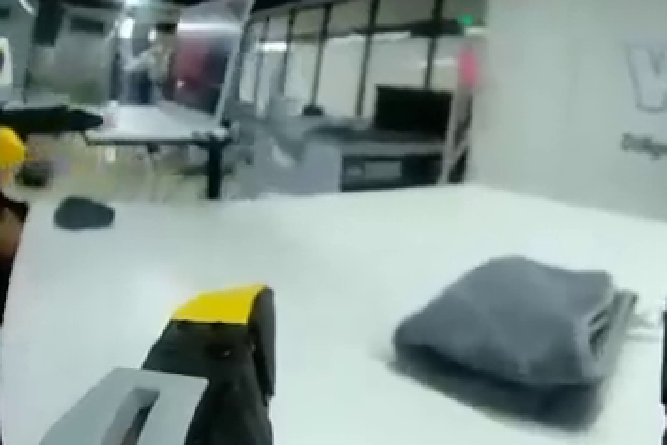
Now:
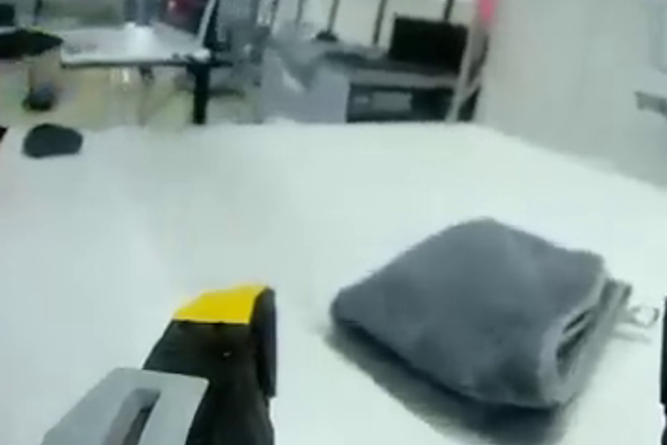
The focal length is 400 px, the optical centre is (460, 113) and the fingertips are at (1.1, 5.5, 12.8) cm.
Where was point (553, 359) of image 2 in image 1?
[587, 344]
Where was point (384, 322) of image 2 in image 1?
[445, 336]
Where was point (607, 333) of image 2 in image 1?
[621, 334]
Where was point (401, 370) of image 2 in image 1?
[459, 380]
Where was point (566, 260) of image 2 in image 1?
[580, 279]
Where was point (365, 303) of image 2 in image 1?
[426, 325]
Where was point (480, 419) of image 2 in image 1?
[533, 408]
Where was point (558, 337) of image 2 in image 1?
[587, 329]
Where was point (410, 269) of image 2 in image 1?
[458, 295]
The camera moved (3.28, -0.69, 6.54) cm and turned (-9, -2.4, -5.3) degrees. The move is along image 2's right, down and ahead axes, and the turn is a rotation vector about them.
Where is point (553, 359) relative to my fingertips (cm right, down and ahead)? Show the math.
Same point in image 1: (587, 344)
Lens distortion: noticeable, but triangulation still works here
Corrected for the turn = (587, 344) rotated by (9, 2.4, 5.3) degrees = (578, 279)
Parallax in y = 279 - 359 = -80 px
Pixels from centre = 279 - 113 = 166 px
Depth = (focal length * move down - pixels from centre * move ahead) / parallax = (400 * (-0.69) - 166 * 6.54) / (-80) = (-276 - 1085.64) / (-80) = -1361.64 / (-80) = 17.0 cm
Right of the camera ≈ 4.7 cm
Down from the camera ≈ 12.4 cm
From the fingertips = (right, down, depth) - fingertips = (4.7, 12.4, 17.0) - (1.1, 5.5, 12.8) = (3.6, 6.9, 4.2) cm
Would closing now pinch that exact spot? no
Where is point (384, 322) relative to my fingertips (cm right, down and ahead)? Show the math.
Same point in image 1: (445, 336)
Lens distortion: too large to triangulate
Depth ≈ 21.3 cm
Right of the camera ≈ -4.6 cm
Down from the camera ≈ 12.5 cm
From the fingertips = (right, down, depth) - fingertips = (-4.6, 12.5, 21.3) - (1.1, 5.5, 12.8) = (-5.7, 7.0, 8.5) cm
Would closing now pinch that exact spot? no
